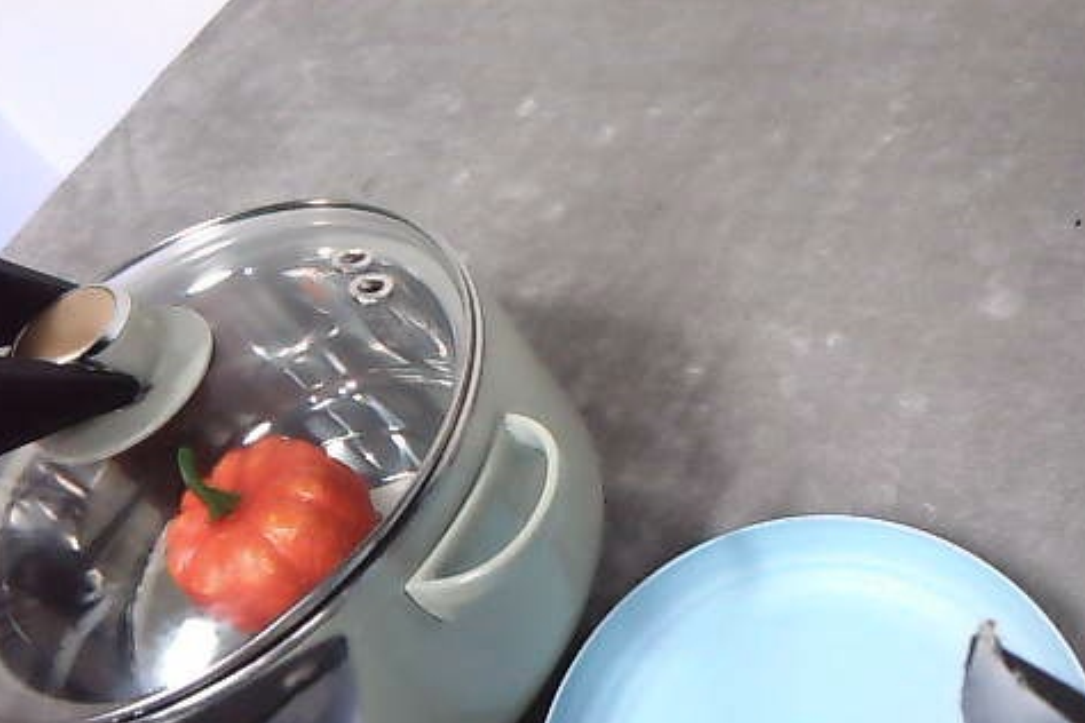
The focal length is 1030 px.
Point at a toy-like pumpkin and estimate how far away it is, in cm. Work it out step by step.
Pixel: (266, 531)
Endpoints: (181, 586), (318, 448)
Apparent size = √((318 − 181)² + (586 − 448)²) = 194 px
Physical size ≈ 7.1 cm
Depth = focal length × physical size ÷ apparent size = 1030 × 7.1 ÷ 194 = 37.7 cm
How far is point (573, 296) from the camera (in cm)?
57.0
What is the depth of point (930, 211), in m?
0.515
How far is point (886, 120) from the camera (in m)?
0.564
